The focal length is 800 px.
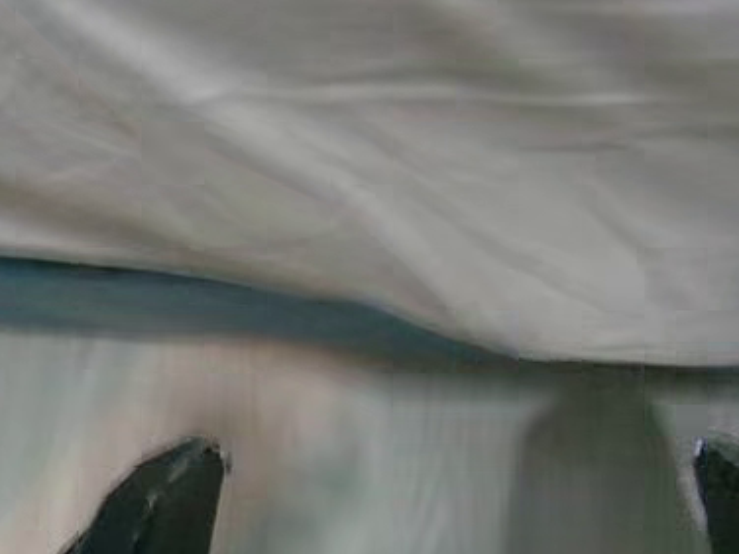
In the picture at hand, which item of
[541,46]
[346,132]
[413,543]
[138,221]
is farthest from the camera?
[413,543]

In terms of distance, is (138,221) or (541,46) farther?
(138,221)

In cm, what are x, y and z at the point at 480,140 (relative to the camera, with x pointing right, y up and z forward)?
(3.1, 3.8, 22.7)

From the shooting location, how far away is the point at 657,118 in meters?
0.202

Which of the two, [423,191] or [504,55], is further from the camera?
[423,191]

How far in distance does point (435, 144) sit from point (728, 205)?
8.6cm

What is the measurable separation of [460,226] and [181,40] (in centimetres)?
10.0

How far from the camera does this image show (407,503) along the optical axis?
51.2 centimetres

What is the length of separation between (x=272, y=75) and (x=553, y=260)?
0.361 ft

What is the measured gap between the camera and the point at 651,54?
18.5 cm

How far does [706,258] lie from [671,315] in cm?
3.1

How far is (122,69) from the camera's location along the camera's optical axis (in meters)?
0.233

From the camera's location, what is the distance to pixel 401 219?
26.1cm

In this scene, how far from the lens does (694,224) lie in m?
0.239

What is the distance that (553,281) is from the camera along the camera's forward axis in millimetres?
274

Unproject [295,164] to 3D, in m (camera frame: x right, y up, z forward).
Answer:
(-0.022, 0.034, 0.249)

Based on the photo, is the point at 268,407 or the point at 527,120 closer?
the point at 527,120

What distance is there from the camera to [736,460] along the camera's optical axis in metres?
0.102

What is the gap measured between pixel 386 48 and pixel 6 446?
443 millimetres

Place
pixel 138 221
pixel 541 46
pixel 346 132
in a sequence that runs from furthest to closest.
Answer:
1. pixel 138 221
2. pixel 346 132
3. pixel 541 46

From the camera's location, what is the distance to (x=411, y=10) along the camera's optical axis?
0.191 metres

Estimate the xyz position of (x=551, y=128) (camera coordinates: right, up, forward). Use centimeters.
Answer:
(4.9, 4.0, 21.7)

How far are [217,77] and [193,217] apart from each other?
7.0 cm
